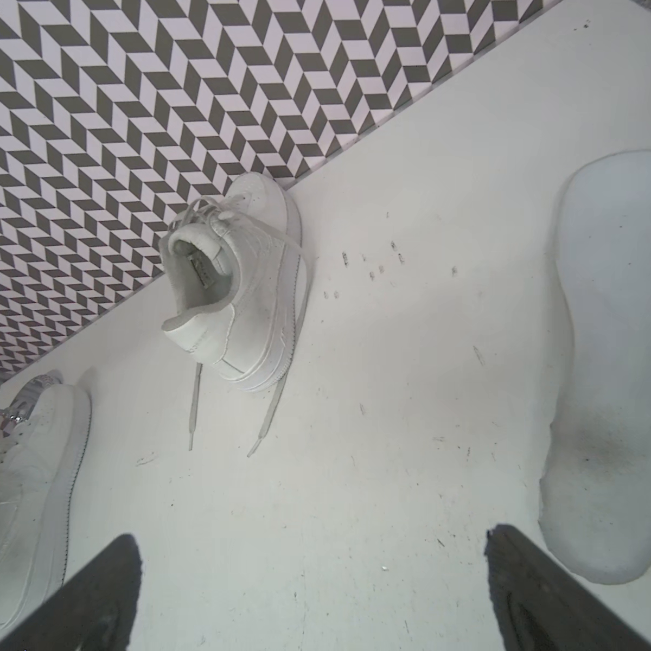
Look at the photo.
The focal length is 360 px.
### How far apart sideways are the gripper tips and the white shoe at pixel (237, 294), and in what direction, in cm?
Left 4.6cm

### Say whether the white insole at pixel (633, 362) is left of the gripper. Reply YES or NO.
NO

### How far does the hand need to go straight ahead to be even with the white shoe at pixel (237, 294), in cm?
23.0cm

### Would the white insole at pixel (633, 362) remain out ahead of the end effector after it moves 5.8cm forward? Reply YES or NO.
YES

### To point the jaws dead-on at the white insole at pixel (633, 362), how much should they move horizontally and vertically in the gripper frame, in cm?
Right 20.2cm; down 2.0cm

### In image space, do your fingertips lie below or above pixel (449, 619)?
Above

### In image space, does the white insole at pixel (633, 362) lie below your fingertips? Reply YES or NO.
NO

